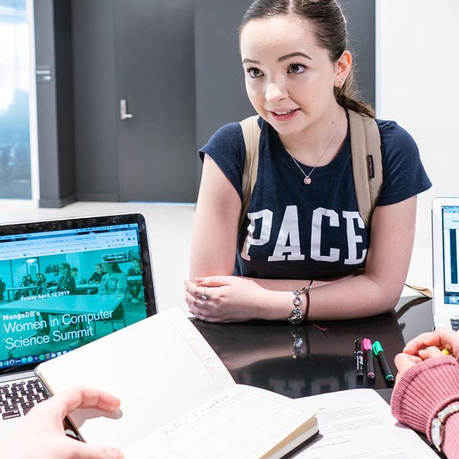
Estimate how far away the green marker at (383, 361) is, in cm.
115.9
